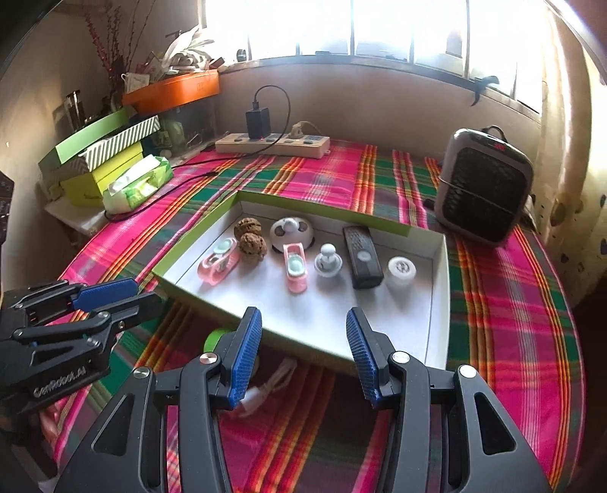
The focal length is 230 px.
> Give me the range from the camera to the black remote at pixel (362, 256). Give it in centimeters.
20.0 cm.
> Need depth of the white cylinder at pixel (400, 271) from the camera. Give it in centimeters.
19.1 cm.
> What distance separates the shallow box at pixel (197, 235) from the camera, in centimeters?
22.5 cm.
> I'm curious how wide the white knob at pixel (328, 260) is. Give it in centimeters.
2.4 cm.
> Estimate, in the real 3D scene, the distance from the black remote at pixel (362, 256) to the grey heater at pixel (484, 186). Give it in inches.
6.7 in.
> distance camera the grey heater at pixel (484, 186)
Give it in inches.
7.6 in.
